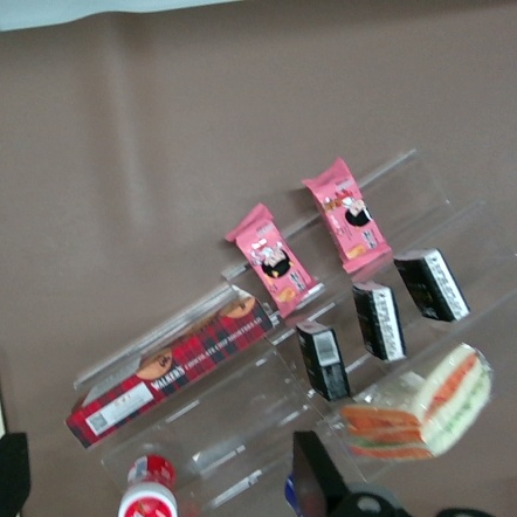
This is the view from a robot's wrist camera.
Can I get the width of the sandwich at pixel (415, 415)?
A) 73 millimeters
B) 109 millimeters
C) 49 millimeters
A
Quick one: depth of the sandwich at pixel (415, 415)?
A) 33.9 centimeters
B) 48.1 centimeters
A
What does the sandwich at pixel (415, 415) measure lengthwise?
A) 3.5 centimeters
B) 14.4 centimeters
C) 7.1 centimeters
B
